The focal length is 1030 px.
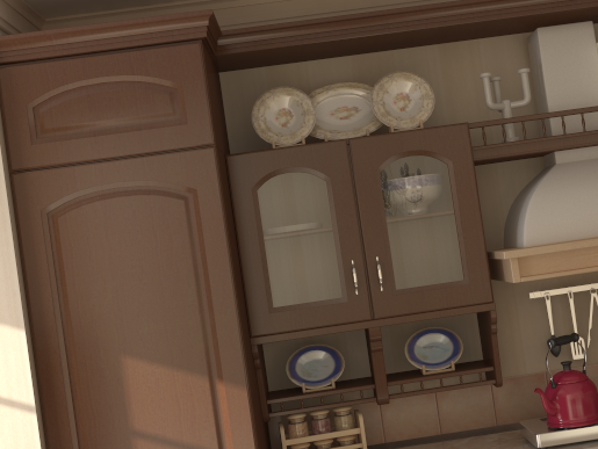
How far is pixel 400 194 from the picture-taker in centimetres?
338

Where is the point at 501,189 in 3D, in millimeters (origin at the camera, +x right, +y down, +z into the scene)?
(727, -125, 3665)

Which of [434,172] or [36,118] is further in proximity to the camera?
[434,172]

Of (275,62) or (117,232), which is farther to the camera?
(275,62)

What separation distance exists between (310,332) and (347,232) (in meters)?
0.35

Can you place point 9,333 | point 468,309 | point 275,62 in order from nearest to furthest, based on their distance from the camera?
point 9,333 < point 468,309 < point 275,62

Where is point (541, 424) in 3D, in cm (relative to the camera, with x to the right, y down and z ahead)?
(81, 66, 337)

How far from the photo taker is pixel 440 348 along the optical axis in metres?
3.52

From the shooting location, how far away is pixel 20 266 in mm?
3080

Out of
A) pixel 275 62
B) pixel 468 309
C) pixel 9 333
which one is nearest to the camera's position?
pixel 9 333

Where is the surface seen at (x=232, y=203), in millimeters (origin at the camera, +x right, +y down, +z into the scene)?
(-214, -68, 3372)

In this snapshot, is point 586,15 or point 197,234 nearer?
point 197,234

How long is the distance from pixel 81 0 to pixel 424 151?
1246 mm

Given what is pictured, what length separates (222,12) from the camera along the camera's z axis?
3.68 metres

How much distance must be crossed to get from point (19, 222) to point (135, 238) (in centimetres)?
34

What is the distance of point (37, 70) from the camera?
3.09m

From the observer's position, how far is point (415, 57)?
12.1 ft

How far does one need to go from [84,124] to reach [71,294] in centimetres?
50

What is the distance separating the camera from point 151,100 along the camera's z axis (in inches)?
122

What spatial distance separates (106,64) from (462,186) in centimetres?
119

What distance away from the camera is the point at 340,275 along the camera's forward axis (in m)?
3.36

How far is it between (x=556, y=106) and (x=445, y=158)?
462mm

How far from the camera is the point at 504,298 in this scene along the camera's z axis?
3.65 m
